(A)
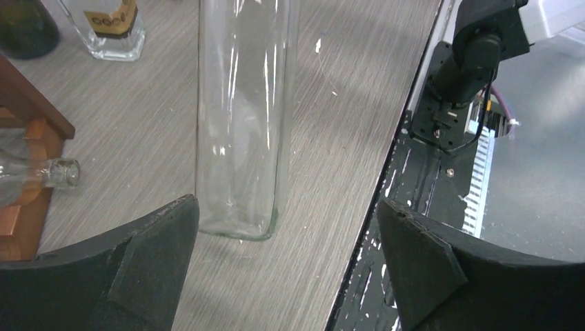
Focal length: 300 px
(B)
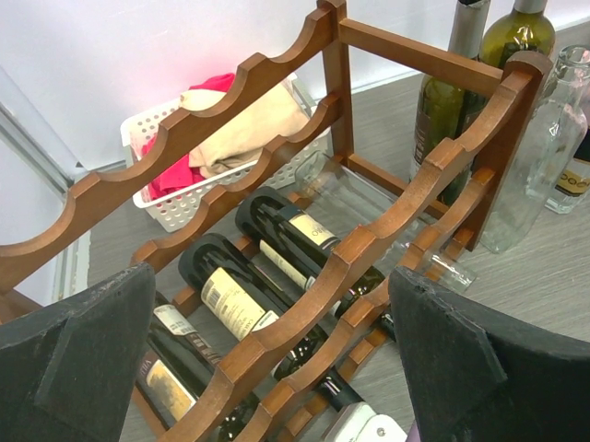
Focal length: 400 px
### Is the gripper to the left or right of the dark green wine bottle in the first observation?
Right.

